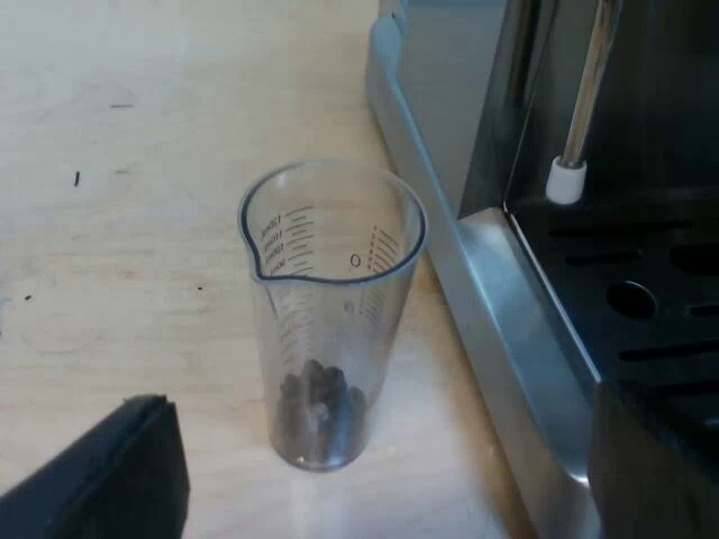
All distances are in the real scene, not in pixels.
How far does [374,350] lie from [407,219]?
4.1 centimetres

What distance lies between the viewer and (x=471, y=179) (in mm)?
276

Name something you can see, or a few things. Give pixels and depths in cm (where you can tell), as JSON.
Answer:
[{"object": "measuring glass", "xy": [331, 303]}, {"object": "table", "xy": [135, 168], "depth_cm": 36.7}]

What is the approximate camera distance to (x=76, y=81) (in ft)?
1.373

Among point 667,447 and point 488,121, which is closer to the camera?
point 667,447

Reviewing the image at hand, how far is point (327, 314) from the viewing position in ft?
0.598

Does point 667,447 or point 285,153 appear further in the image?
point 285,153

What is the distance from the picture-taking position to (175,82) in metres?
0.428

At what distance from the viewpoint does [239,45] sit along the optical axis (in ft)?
1.538

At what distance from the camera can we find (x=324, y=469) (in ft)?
0.839

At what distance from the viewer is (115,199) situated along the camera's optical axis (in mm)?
349

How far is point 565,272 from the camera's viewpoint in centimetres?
26.4

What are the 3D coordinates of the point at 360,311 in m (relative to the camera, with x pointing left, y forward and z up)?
(0.002, 0.183, -0.007)

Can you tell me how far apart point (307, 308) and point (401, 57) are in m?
0.214

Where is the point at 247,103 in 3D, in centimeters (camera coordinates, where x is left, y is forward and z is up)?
(7.4, 42.0, 11.2)

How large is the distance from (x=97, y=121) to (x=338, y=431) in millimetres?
256

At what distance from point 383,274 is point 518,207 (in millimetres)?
129

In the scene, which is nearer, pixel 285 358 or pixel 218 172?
pixel 285 358
